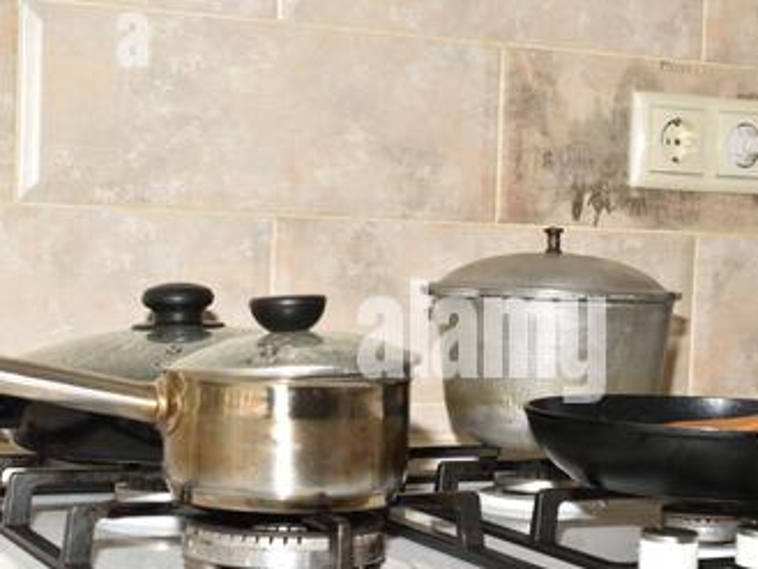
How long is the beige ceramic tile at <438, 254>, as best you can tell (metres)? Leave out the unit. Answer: 0.37
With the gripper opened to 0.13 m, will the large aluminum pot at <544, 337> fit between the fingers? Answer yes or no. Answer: no
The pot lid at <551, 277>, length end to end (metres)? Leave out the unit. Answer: 0.20
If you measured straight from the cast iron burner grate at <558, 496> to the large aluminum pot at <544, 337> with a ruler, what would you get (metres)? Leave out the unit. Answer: 0.20
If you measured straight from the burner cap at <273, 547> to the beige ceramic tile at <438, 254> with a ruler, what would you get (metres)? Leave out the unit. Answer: 0.62
